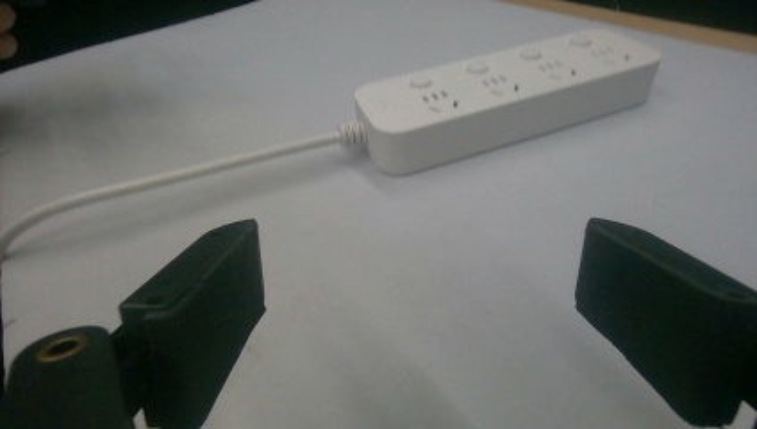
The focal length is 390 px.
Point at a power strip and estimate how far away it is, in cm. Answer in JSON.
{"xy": [509, 88], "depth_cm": 23.8}
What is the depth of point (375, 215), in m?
0.215
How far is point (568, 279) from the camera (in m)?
0.175
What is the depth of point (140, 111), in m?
0.329
